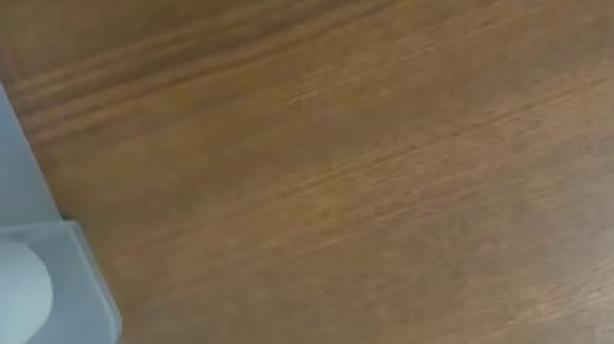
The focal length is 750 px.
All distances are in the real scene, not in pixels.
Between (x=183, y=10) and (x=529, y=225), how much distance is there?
8.41 inches

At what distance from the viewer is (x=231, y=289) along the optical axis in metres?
0.413

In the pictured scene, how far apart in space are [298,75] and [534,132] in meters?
0.127

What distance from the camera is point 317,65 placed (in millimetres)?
394

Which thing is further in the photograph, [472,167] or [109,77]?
[109,77]

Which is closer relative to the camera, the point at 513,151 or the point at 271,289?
the point at 513,151

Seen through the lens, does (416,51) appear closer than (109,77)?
Yes

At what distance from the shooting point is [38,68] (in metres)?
0.419

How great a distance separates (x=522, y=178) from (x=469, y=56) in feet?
0.229

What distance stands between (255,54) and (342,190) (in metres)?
0.085

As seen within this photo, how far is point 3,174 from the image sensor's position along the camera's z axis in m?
0.423

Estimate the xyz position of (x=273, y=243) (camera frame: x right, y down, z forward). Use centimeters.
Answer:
(-1.6, 3.8, 40.7)

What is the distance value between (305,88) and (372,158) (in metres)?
0.050

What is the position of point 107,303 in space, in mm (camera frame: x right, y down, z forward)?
(-103, 69, 421)

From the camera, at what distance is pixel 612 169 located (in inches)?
14.69

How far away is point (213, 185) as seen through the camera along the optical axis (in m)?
0.409

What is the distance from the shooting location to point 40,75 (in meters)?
0.420

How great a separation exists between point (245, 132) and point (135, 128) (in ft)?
0.193

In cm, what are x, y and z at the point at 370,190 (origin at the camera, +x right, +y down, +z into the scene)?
(3.4, 1.0, 39.6)

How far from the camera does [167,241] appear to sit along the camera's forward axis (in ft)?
1.366

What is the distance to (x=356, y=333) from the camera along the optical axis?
404 mm
